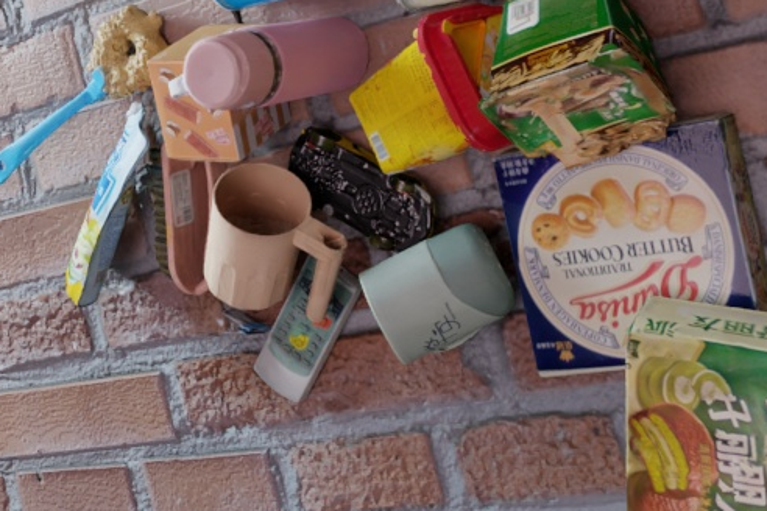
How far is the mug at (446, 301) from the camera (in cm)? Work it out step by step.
Opposite edges: (378, 324), (501, 263)
Physical size across the view ≈ 11.2 cm
Apparent size = √((501 - 378)² + (324 - 263)²) = 137 px
Focal length ≈ 1430 px
Distance = focal length × physical size / apparent size = 1430 × 11.2 / 137 = 116.9 cm
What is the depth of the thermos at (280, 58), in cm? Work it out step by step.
Opposite edges: (169, 80), (368, 49)
Physical size across the view ≈ 16.5 cm
Apparent size = √((368 - 169)² + (80 - 49)²) = 201 px
Distance = focal length × physical size / apparent size = 1430 × 16.5 / 201 = 117.4 cm
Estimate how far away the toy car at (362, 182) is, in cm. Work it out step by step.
Opposite edges: (291, 150), (432, 234)
Physical size across the view ≈ 14.1 cm
Apparent size = √((432 - 291)² + (234 - 150)²) = 164 px
Distance = focal length × physical size / apparent size = 1430 × 14.1 / 164 = 122.9 cm
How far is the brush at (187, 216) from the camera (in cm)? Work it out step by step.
Opposite edges: (208, 162), (184, 294)
Physical size across the view ≈ 12.3 cm
Apparent size = √((208 - 184)² + (294 - 162)²) = 134 px
Distance = focal length × physical size / apparent size = 1430 × 12.3 / 134 = 131.3 cm
